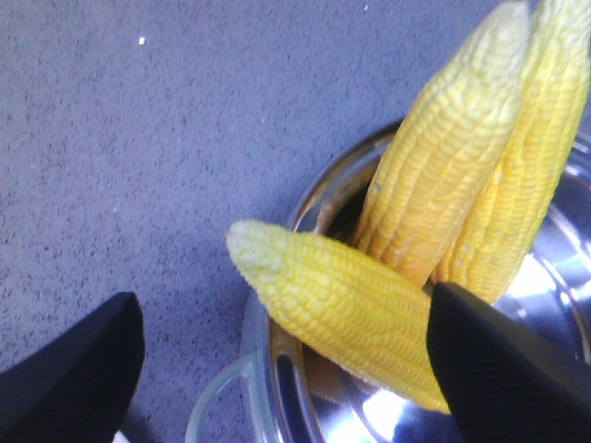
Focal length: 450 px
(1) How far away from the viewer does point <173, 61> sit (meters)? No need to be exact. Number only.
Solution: 0.41
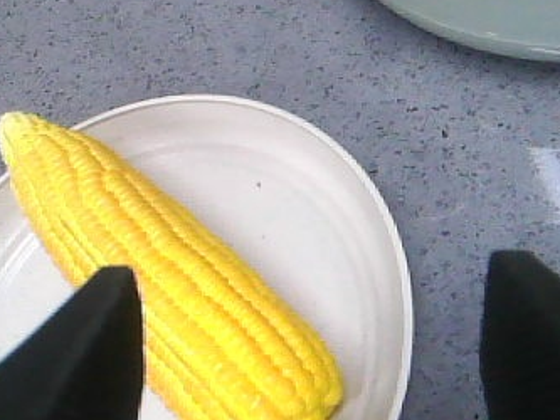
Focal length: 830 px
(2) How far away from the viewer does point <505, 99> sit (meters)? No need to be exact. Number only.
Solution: 0.34
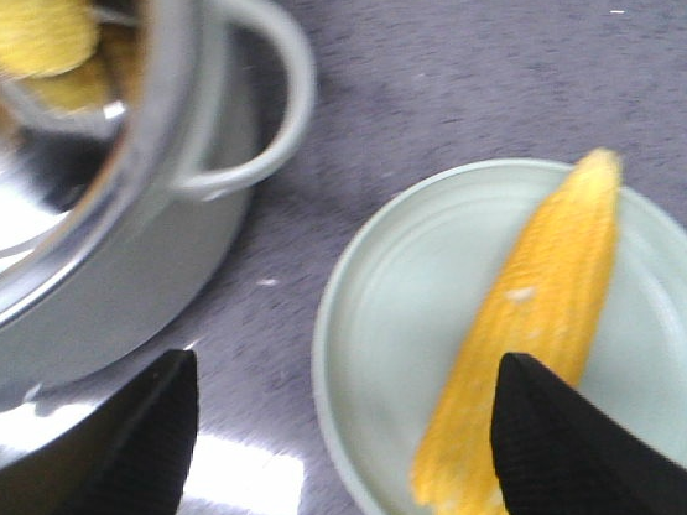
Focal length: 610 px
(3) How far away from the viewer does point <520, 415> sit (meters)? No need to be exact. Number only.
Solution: 0.10
